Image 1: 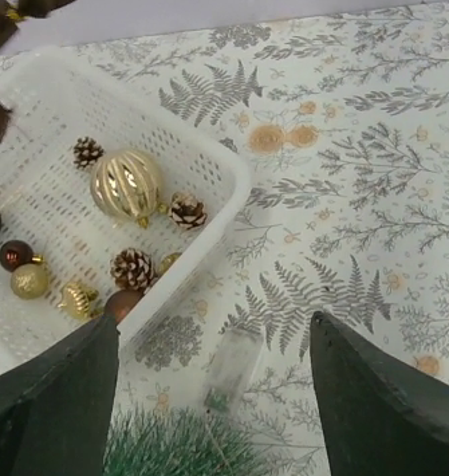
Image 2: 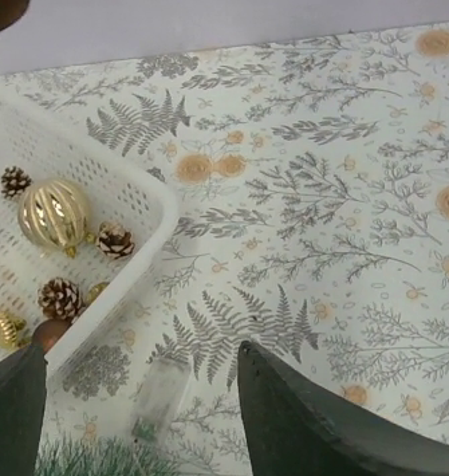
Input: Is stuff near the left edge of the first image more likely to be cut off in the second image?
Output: yes
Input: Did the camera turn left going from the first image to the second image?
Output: no
